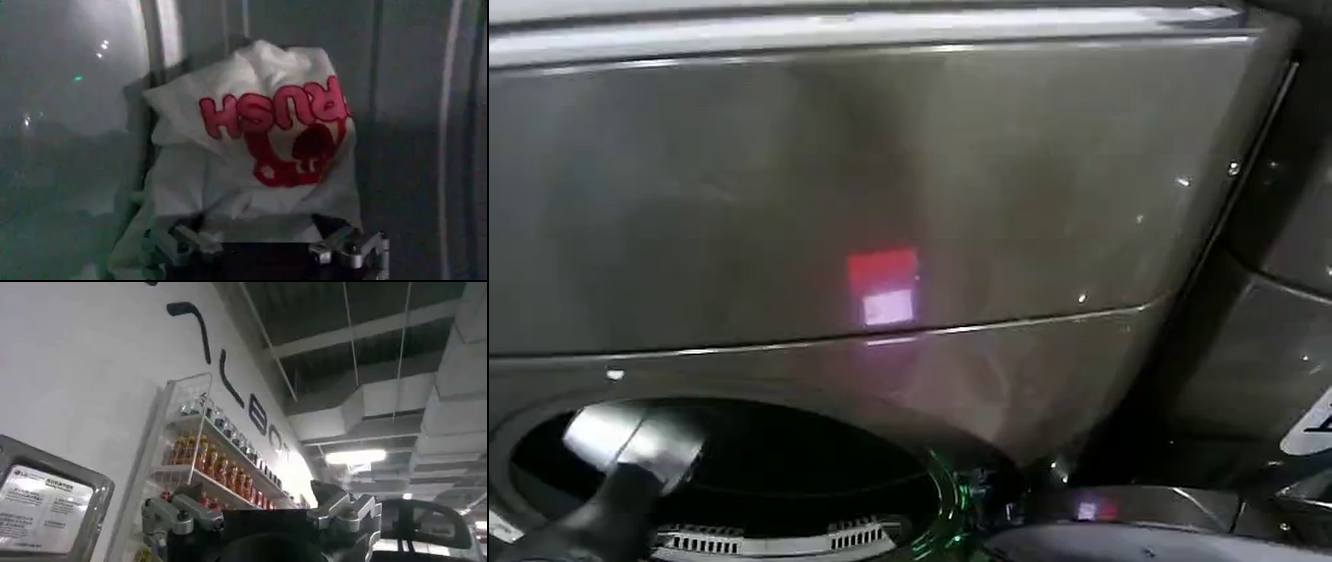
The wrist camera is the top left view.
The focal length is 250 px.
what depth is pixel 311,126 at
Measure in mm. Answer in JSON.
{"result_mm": 162}

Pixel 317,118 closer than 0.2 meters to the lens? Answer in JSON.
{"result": true}

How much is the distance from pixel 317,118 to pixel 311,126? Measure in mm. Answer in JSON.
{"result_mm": 7}

